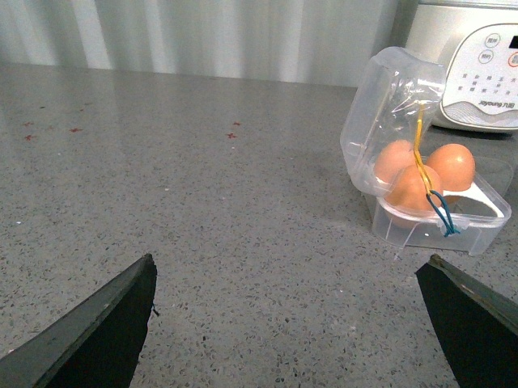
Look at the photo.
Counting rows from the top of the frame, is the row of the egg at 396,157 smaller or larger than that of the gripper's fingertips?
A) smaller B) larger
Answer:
A) smaller
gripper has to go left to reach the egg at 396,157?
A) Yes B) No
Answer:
B) No
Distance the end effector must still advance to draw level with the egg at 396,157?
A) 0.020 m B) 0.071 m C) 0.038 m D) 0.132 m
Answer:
D) 0.132 m
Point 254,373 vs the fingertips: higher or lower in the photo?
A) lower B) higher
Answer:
A) lower
